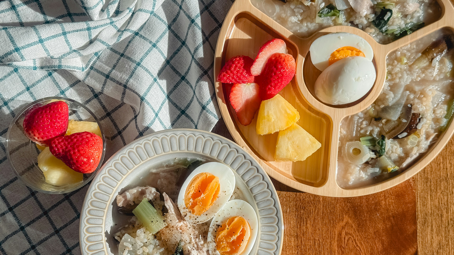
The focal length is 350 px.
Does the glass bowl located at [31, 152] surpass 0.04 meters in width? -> yep
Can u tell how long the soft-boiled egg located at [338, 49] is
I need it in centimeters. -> 5.4 centimeters
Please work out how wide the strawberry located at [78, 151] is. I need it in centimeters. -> 3.2 centimeters
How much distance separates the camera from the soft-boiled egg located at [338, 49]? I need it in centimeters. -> 31.6 centimeters
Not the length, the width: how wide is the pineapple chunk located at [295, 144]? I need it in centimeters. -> 3.7 centimeters
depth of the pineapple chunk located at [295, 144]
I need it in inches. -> 12.4 inches
